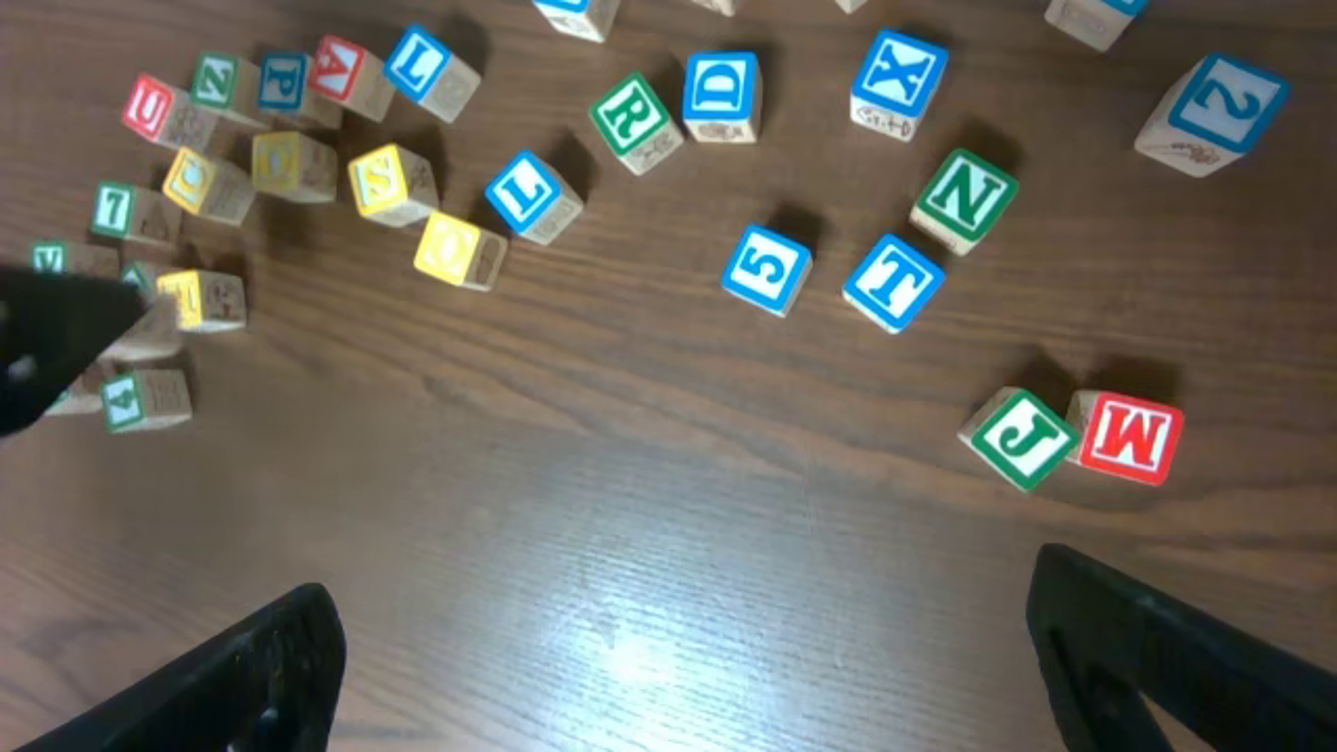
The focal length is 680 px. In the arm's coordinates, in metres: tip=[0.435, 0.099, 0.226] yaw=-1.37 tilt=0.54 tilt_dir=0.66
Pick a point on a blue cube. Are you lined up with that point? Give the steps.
Blue cube: pixel (893, 285)
Where the gripper would land: (788, 471)
Offset right in the picture ≈ 0.045 m
Offset up in the picture ≈ 0.081 m
Picture right, in the arm's axes = (cos(yaw), sin(yaw)) = (cos(-1.37), sin(-1.37)) = (0.199, -0.980)
Picture up, in the arm's axes = (-sin(yaw), cos(yaw)) = (0.980, 0.199)
Move = offset right * picture right + offset up * picture up = 0.045 * (0.199, -0.980) + 0.081 * (0.980, 0.199) = (0.088, -0.028) m
New position = tip + move = (0.435, 0.099) + (0.088, -0.028) = (0.523, 0.071) m
Distance to move = sqrt(0.088^2 + (-0.028)^2) = 0.092 m
Lined up (within 0.02 m)? 0.092 >= 0.02, so no
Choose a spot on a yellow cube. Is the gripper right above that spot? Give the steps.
Yellow cube: pixel (462, 251)
Where the gripper would land: (788, 471)
Offset right in the picture ≈ -0.154 m
Offset up in the picture ≈ 0.105 m
Picture right, in the arm's axes = (cos(yaw), sin(yaw)) = (cos(-1.37), sin(-1.37)) = (0.199, -0.980)
Picture up, in the arm's axes = (-sin(yaw), cos(yaw)) = (0.980, 0.199)
Move = offset right * picture right + offset up * picture up = -0.154 * (0.199, -0.980) + 0.105 * (0.980, 0.199) = (0.072, 0.172) m
New position = tip + move = (0.435, 0.099) + (0.072, 0.172) = (0.507, 0.271) m
Distance to move = sqrt(0.072^2 + 0.172^2) = 0.186 m
Lined up (within 0.02 m)? 0.186 >= 0.02, so no
